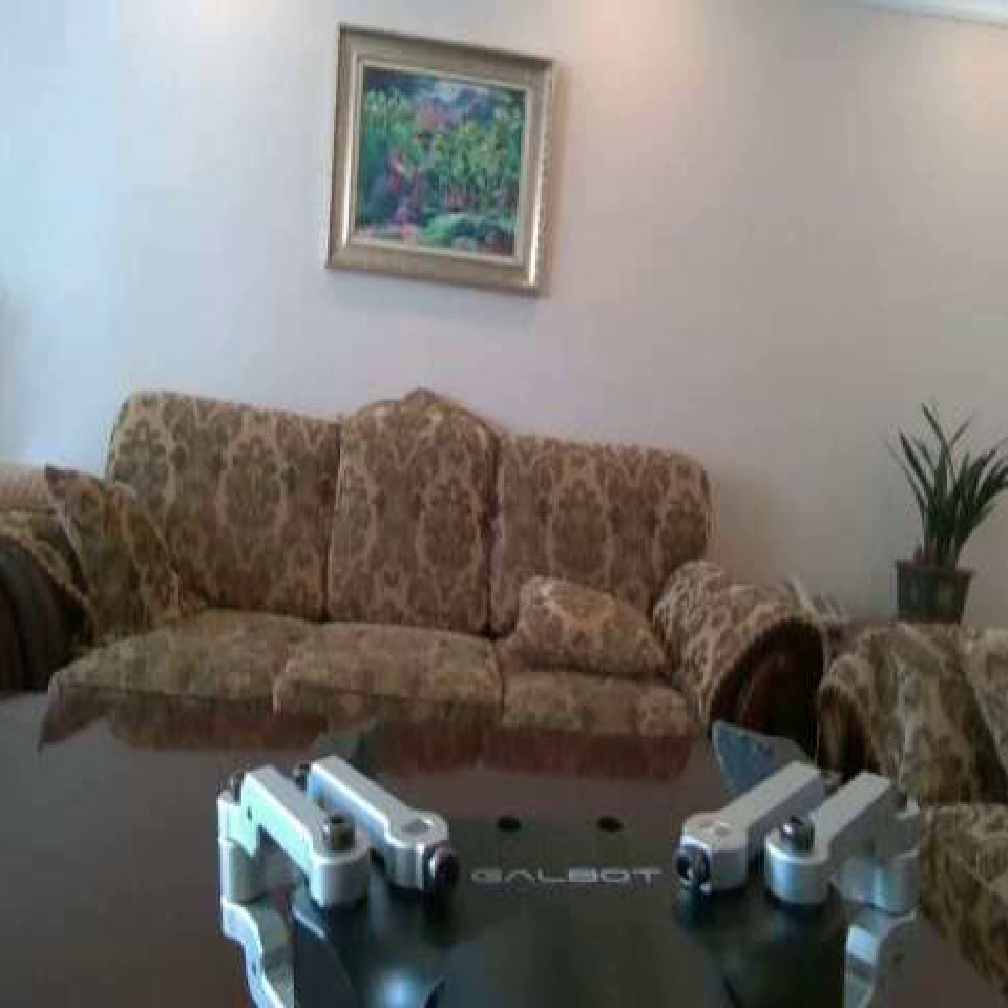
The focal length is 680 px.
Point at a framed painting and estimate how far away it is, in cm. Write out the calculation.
Position in the image: (439, 120)
Endpoints: (335, 155), (547, 166)
Apparent size = √((547 − 335)² + (166 − 155)²) = 212 px
Actual size ≈ 77.5 cm
Distance = focal length × actual size / apparent size = 680 × 77.5 / 212 = 248.6 cm
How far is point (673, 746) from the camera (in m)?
1.311
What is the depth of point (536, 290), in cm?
256.3
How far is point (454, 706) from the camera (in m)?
1.634
